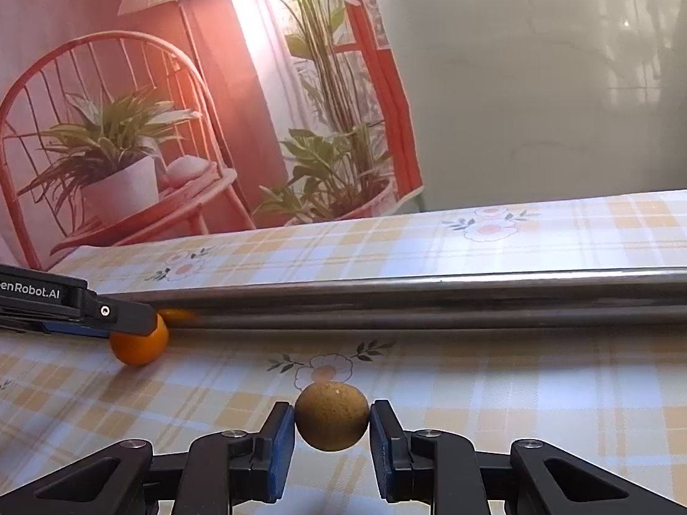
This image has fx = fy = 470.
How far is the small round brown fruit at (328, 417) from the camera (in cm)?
14.2
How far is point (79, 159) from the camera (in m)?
0.66
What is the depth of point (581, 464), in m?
0.08
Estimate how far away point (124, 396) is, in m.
0.27
